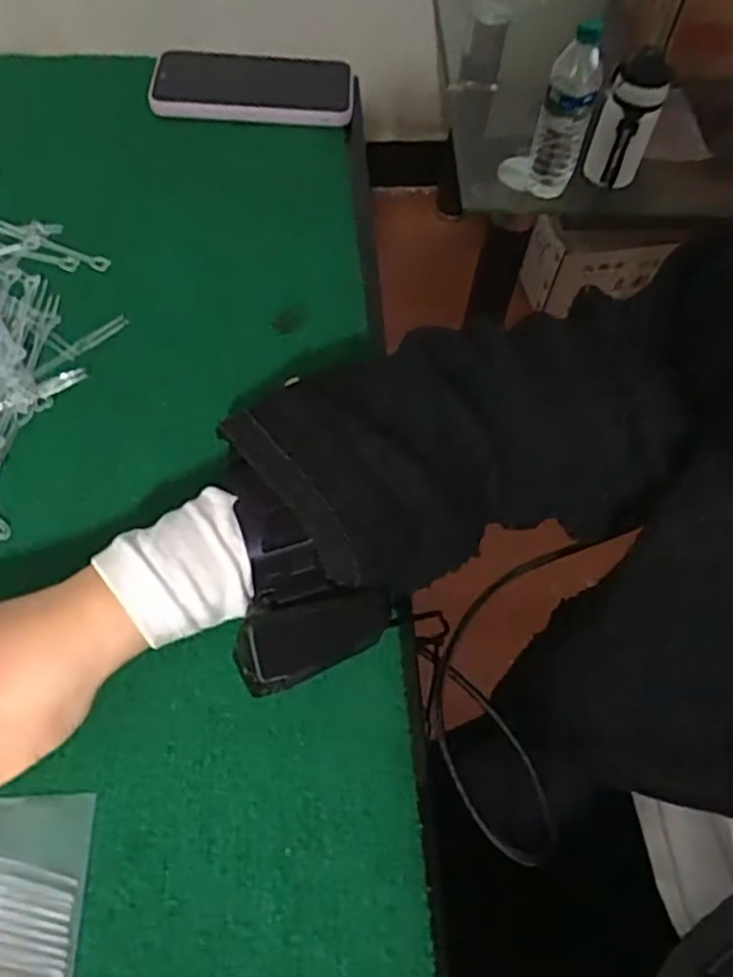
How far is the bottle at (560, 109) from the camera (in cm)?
98.2
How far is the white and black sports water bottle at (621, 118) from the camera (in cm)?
99.5
